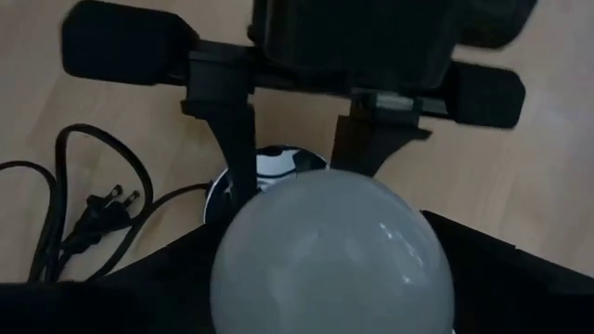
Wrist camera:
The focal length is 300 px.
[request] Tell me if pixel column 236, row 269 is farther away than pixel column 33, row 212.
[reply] no
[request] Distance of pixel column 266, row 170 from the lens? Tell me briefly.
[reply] Close to 20.2 centimetres.
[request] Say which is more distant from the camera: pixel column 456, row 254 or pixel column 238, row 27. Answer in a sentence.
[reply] I think pixel column 238, row 27.
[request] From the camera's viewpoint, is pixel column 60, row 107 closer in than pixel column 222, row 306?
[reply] no
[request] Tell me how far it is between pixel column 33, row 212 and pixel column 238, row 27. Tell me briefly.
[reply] Best guess: 17.8 centimetres.
